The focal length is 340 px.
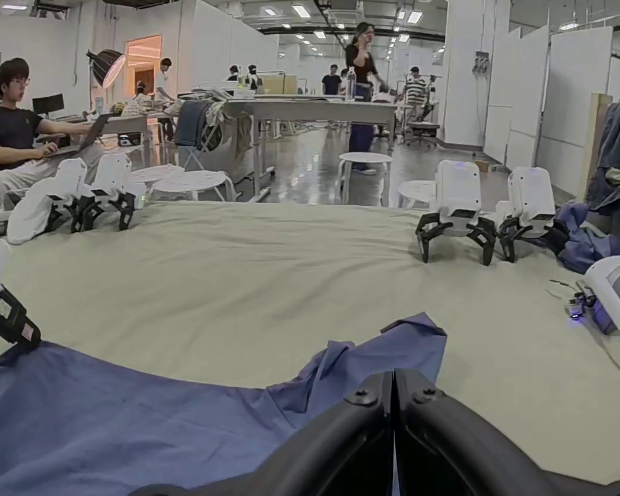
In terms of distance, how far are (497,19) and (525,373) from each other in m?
6.231

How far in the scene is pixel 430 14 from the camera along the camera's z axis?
18.200ft

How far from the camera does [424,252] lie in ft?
1.969

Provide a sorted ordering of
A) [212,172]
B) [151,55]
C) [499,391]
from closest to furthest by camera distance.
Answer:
[499,391]
[212,172]
[151,55]

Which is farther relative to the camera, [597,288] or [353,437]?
[597,288]

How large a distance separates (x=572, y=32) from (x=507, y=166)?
6.238 feet

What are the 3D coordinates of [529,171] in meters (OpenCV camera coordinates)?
(0.459, -0.162, 0.590)

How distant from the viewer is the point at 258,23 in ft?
21.670

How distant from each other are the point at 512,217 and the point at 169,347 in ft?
2.165

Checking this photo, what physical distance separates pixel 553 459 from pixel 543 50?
3.838 meters

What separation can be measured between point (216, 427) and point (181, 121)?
2.202m

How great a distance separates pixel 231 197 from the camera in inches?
56.92

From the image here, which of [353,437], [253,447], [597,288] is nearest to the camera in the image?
[353,437]

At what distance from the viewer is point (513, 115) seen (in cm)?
341.2

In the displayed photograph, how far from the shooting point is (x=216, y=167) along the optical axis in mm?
2513

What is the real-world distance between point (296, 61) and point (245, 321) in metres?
7.505

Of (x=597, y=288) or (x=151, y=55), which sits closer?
(x=597, y=288)

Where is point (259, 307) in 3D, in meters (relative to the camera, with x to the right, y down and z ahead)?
(-0.075, 0.085, 0.483)

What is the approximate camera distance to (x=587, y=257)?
19.09 inches

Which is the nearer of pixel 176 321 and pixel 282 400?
pixel 282 400

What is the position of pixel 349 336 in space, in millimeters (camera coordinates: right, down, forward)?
(47, 112, 416)

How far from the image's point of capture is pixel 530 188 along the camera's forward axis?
1.891 ft

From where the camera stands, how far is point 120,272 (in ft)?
1.914
